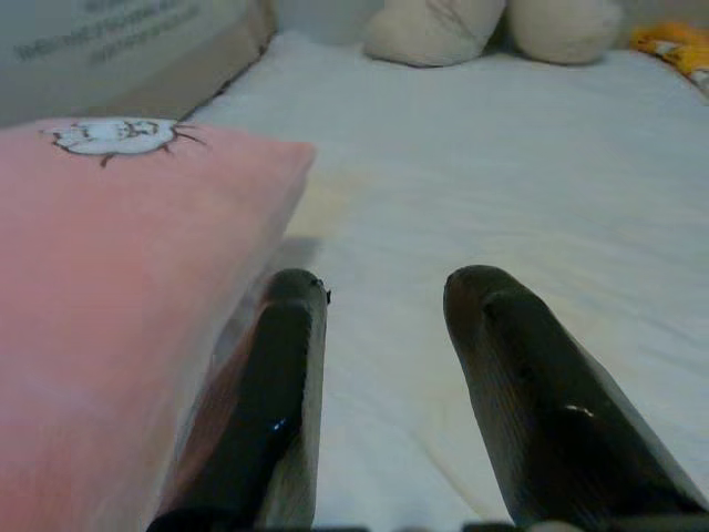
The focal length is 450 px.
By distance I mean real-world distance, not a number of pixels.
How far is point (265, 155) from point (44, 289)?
0.521 feet

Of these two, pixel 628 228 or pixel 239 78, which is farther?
pixel 239 78

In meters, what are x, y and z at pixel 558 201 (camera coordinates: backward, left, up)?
(-0.462, -0.212, 0.068)

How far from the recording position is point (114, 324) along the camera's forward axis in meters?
0.178

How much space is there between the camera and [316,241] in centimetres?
40.4

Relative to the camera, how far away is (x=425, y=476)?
0.237 m

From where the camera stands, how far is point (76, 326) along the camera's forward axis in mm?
170

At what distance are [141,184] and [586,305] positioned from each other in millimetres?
315

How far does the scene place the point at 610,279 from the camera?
36.7 cm

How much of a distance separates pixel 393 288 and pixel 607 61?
0.790 metres

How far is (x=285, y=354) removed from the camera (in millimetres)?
65

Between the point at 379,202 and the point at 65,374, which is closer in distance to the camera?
the point at 65,374

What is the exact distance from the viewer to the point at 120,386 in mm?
169

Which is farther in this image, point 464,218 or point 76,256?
point 464,218

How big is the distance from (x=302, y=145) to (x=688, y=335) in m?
0.307

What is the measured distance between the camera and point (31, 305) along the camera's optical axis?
168mm

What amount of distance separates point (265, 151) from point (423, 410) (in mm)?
192

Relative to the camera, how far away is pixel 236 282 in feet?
0.789

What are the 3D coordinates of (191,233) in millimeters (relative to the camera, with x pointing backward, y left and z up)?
(-225, 80, 17)

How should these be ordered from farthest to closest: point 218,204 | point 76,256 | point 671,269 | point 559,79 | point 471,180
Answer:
point 559,79, point 471,180, point 671,269, point 218,204, point 76,256

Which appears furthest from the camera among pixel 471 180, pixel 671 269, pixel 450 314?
pixel 471 180

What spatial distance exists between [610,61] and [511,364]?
39.43 inches

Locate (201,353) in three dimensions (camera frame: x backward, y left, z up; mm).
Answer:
(-213, 71, -40)
